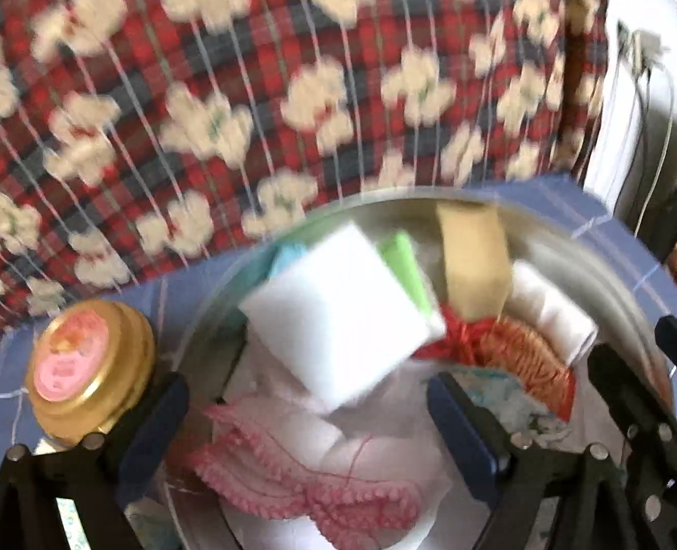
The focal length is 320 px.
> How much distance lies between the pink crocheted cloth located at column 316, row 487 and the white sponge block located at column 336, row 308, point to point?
2.8 inches.
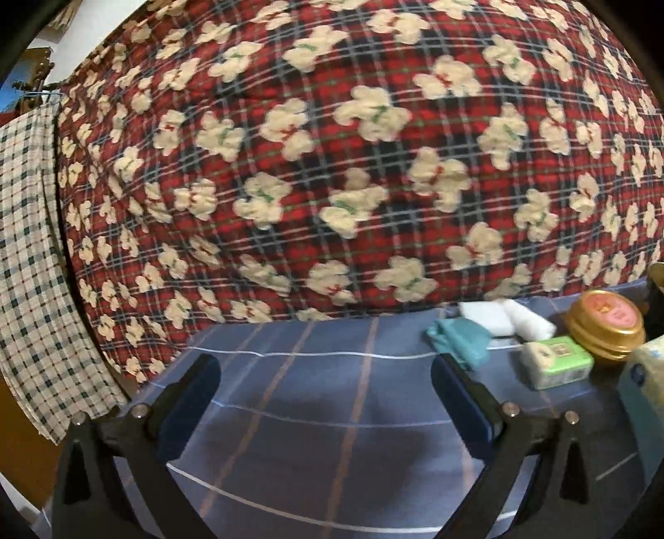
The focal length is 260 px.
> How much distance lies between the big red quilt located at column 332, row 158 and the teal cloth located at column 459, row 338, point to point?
9.2 inches.
